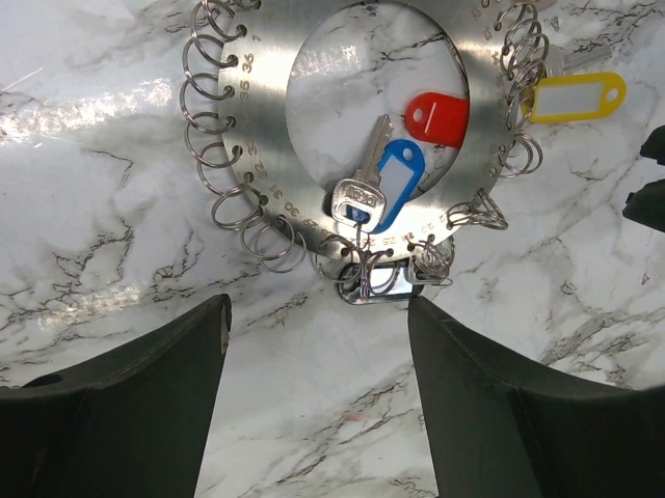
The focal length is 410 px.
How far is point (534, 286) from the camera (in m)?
0.24
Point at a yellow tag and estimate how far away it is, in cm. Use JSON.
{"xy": [578, 98], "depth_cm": 20.2}
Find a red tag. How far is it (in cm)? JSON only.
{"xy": [437, 116], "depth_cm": 18.9}
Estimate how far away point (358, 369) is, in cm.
22.1
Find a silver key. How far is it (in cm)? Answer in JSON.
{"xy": [356, 192], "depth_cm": 18.6}
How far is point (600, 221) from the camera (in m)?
0.25
